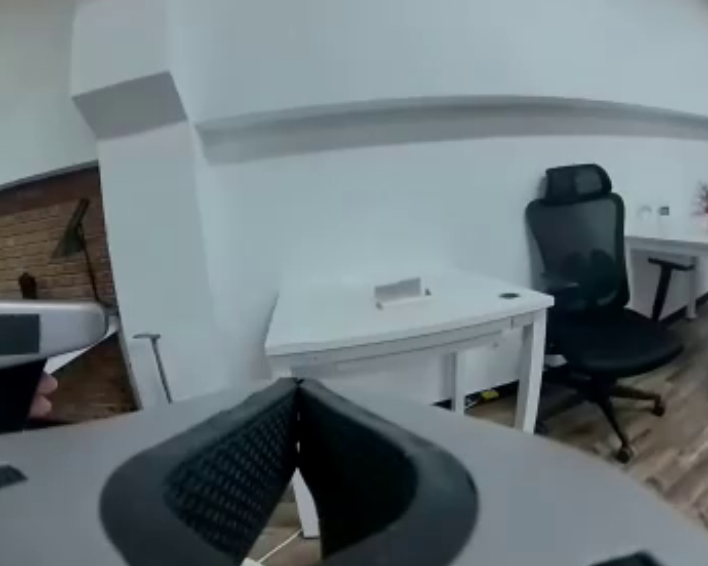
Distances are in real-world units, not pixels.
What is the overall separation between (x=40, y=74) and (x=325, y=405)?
1.781 meters

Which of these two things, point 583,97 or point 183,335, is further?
point 583,97

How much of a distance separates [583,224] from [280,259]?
141.9cm

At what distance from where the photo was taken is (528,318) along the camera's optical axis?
2.790 feet

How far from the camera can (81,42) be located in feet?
2.062

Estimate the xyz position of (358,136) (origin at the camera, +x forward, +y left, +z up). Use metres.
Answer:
(1.198, -0.028, 0.607)

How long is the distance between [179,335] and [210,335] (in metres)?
0.122

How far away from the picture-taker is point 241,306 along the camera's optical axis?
127.5 centimetres

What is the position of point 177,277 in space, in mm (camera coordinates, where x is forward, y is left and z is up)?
(1022, 638, 2)

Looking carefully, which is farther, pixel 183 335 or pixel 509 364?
pixel 509 364

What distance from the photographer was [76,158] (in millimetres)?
899

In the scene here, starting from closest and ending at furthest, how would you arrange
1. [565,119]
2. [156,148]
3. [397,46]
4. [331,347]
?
[331,347] → [156,148] → [397,46] → [565,119]

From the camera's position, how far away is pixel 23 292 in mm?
987

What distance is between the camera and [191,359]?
1.099 metres

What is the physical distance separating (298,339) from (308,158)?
30.63 inches

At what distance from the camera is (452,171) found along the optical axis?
129.7 cm

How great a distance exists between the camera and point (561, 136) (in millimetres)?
1355

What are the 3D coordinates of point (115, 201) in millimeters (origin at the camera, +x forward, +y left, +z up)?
(923, 884, 275)

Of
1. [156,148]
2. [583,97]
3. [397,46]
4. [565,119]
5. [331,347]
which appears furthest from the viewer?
[565,119]

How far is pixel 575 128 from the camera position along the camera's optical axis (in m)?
1.361

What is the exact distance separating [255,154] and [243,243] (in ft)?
1.226

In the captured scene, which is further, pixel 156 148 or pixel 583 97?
pixel 583 97

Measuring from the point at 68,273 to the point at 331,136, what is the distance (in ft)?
4.444
